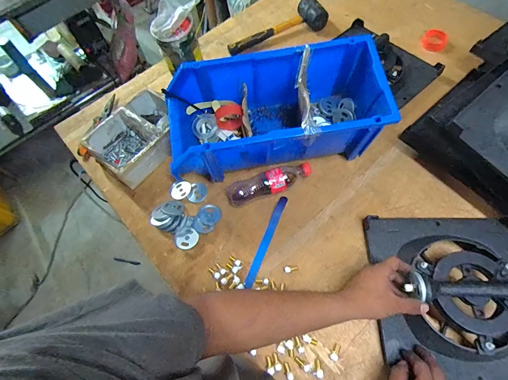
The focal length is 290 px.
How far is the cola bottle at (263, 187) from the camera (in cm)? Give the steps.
Edge pixels: (226, 196), (311, 168)
Actual size ≈ 20.1 cm
Apparent size = √((311 - 226)² + (196 - 168)²) = 89 px
Depth = focal length × actual size / apparent size = 290 × 20.1 / 89 = 65.5 cm
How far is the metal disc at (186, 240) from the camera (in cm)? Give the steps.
Edge pixels: (174, 238), (199, 238)
Actual size ≈ 5.4 cm
Apparent size = 199 - 174 = 25 px
Depth = focal length × actual size / apparent size = 290 × 5.4 / 25 = 62.6 cm
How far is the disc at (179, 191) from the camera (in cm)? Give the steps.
Edge pixels: (169, 190), (191, 190)
Actual size ≈ 4.9 cm
Apparent size = 191 - 169 = 22 px
Depth = focal length × actual size / apparent size = 290 × 4.9 / 22 = 64.6 cm
